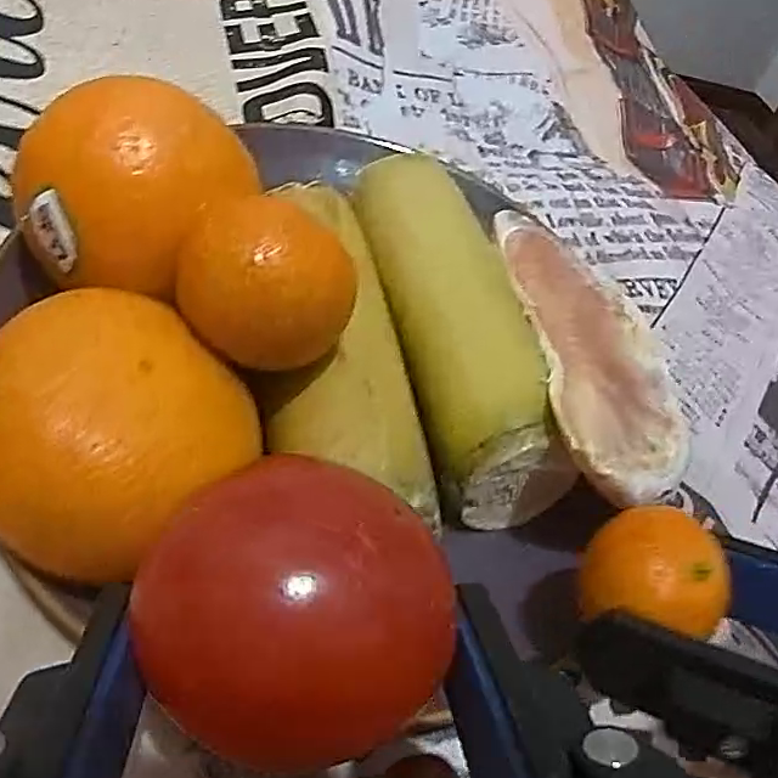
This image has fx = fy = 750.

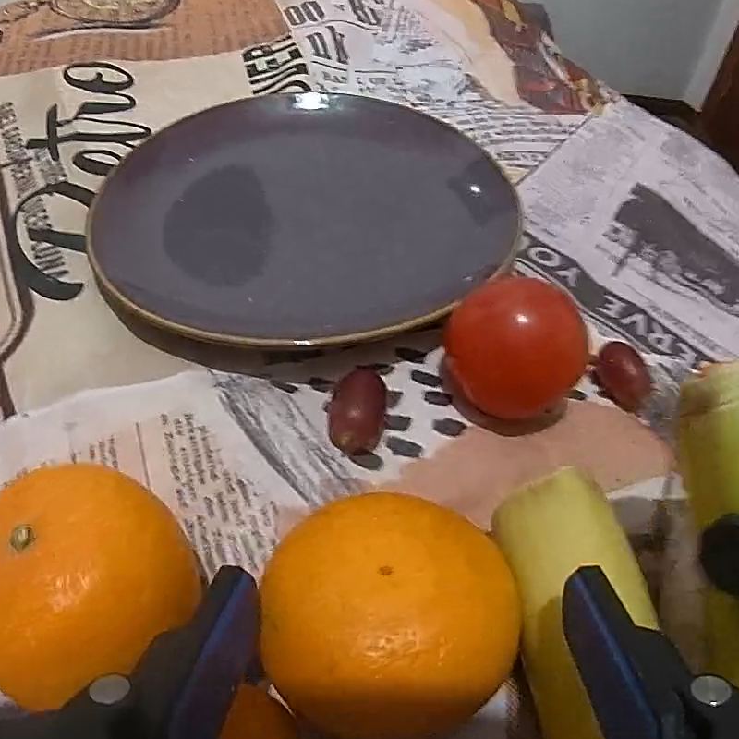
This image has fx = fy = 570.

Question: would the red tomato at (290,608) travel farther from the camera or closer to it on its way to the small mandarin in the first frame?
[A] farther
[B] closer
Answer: A

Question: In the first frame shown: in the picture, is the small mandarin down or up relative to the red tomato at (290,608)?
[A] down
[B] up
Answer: B

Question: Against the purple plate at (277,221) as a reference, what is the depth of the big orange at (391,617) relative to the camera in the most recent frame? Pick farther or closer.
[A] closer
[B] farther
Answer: A

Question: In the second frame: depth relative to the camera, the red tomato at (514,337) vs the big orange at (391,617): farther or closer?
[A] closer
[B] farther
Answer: B

